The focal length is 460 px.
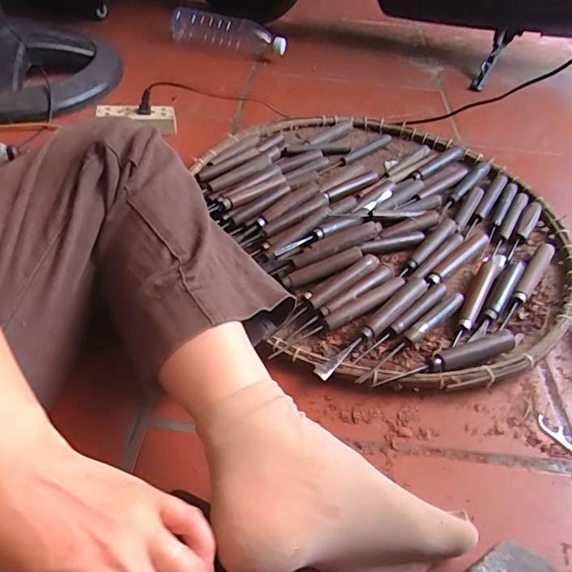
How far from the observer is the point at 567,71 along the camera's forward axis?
1091mm

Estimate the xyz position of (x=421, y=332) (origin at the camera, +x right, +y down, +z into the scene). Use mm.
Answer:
(147, 50, 498)

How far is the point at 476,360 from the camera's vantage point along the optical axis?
1.577 feet

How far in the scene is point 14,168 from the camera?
1.383 ft

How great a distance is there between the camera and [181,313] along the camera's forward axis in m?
0.359

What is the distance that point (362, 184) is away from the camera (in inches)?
27.22

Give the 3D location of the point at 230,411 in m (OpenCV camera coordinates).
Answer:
(-0.037, 0.084, 0.305)

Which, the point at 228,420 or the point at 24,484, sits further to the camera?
the point at 228,420

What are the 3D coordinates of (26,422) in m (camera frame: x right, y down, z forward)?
(-0.139, 0.073, 0.246)

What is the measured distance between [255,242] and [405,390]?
261 mm

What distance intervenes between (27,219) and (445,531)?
41.1 cm

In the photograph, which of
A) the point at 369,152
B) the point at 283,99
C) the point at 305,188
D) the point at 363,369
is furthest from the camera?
the point at 283,99

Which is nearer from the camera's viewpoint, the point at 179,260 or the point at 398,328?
the point at 179,260

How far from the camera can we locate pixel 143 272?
15.27 inches

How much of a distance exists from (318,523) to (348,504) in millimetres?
32

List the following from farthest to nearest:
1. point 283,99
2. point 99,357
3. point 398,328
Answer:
point 283,99 > point 398,328 > point 99,357

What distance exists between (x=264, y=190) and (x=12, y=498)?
1.617 feet

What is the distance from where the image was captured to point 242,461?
283mm

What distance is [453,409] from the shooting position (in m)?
0.464

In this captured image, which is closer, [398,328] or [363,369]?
[363,369]

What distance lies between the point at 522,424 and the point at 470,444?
6.1 centimetres

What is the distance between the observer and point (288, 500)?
0.889ft

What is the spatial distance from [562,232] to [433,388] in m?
0.341
